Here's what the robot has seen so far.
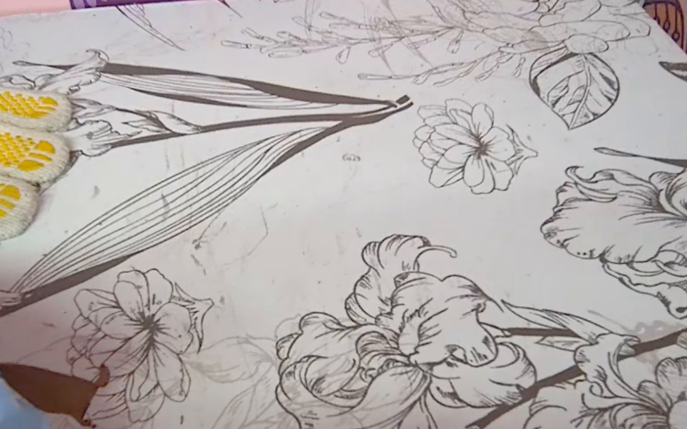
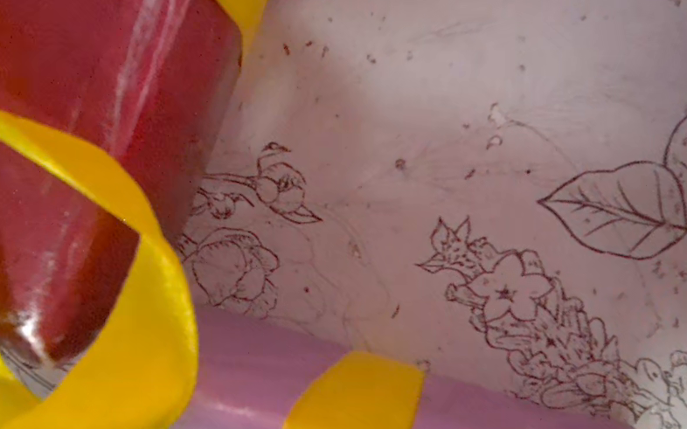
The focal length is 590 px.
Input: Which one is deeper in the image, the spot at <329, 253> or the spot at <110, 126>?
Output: It would be the spot at <329, 253>.
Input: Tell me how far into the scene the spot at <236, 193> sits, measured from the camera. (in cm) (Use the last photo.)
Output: Close to 17.0 cm.
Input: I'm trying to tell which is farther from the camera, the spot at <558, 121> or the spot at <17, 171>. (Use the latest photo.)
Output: The spot at <558, 121> is farther.
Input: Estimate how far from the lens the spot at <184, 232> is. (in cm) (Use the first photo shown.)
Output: Around 25.1 cm.
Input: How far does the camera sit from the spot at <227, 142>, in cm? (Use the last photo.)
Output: Maybe 17.0 cm.
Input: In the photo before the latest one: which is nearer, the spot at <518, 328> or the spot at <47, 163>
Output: That would be the spot at <518, 328>.
